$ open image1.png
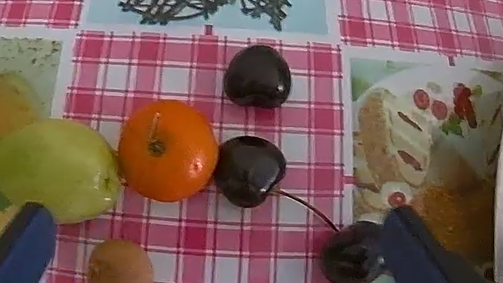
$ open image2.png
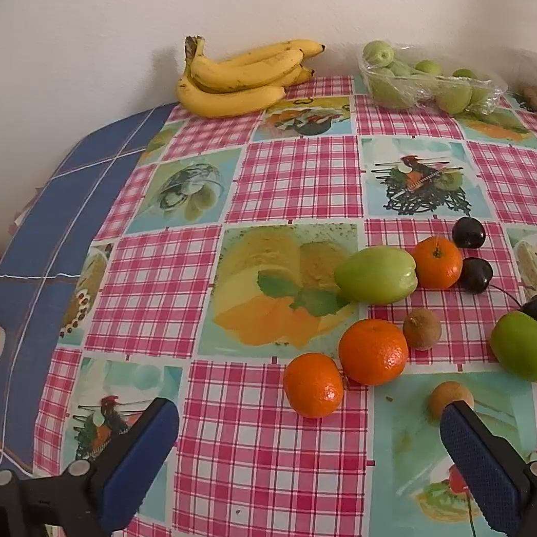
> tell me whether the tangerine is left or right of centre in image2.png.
right
